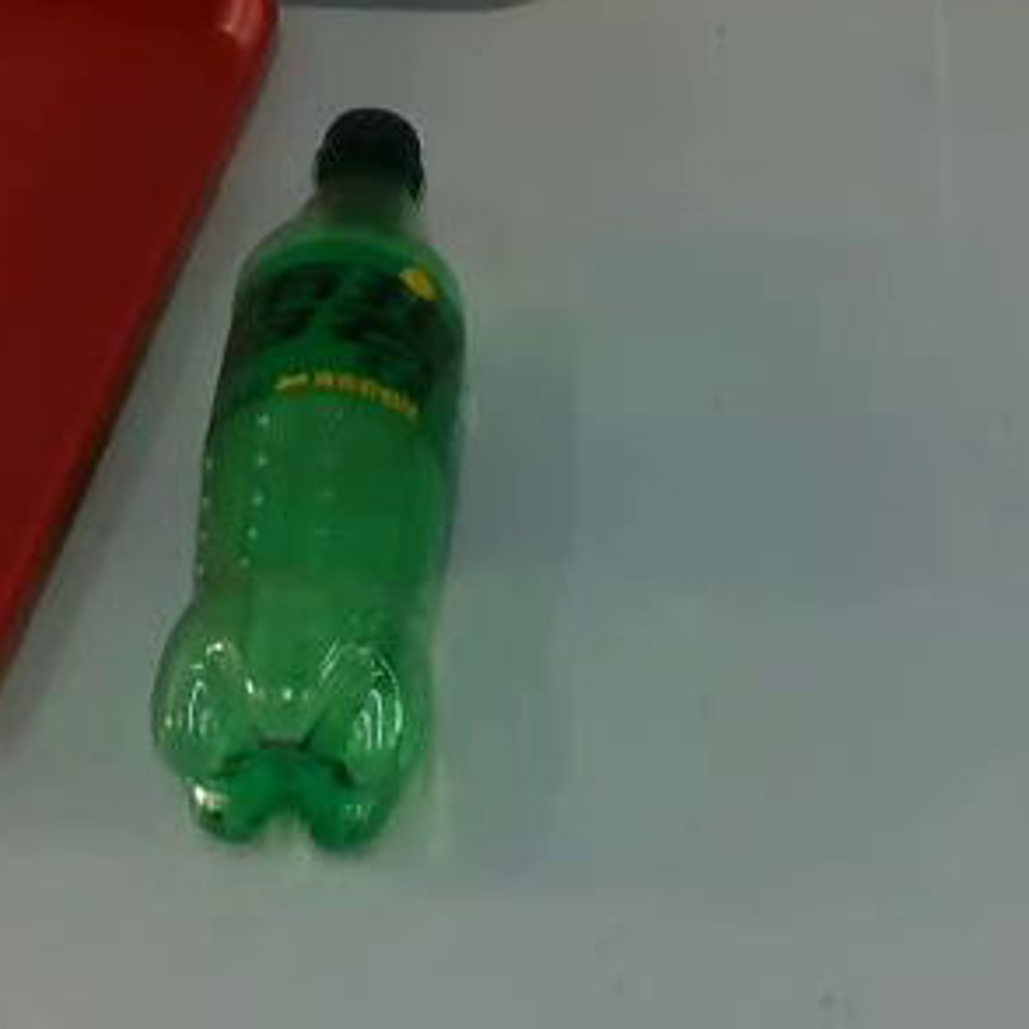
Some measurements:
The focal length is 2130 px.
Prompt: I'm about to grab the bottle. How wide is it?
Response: About 6 centimeters.

